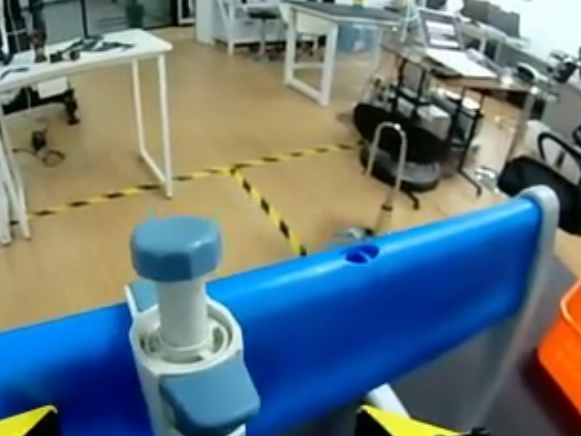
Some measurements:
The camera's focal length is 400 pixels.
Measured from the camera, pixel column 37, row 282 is one hundred thirty-four centimetres away.
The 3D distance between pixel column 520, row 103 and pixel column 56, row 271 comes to four hundred ninety-three centimetres.
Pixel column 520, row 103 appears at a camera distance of four hundred seventeen centimetres.
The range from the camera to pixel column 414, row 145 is one hundred twenty-one centimetres.
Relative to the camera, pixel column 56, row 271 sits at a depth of one hundred forty-one centimetres.
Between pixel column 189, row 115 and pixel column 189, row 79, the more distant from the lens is pixel column 189, row 79.
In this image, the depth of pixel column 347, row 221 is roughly one hundred ninety-three centimetres.
